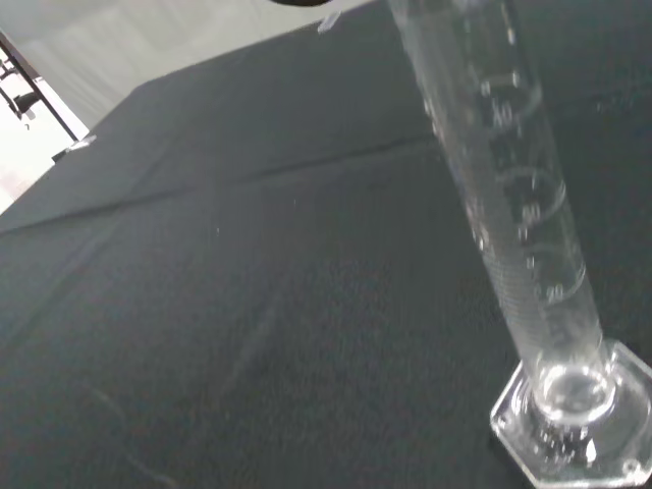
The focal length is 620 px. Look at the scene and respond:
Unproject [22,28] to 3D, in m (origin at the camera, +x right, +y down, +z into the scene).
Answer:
(-0.948, -0.675, 1.945)

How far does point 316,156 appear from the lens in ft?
1.589

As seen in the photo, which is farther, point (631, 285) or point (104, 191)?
point (104, 191)

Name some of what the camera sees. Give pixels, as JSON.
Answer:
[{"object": "cylinder", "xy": [507, 200]}]

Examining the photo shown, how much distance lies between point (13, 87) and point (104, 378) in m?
3.314

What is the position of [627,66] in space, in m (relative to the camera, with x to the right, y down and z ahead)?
(0.183, -0.110, 0.386)

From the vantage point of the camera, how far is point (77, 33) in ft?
6.268

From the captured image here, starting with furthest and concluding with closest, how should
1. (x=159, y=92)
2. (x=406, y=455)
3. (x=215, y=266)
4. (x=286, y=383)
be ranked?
1. (x=159, y=92)
2. (x=215, y=266)
3. (x=286, y=383)
4. (x=406, y=455)

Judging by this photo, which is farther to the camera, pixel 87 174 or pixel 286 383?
pixel 87 174

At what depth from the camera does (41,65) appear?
6.616 feet

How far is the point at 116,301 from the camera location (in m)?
0.449

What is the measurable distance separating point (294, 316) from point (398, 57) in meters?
0.312

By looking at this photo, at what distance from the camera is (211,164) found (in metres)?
0.566

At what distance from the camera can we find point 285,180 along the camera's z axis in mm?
475

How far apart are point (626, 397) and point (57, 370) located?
1.123ft

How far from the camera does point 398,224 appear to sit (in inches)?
14.45

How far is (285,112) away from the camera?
582 millimetres

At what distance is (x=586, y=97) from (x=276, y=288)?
221mm
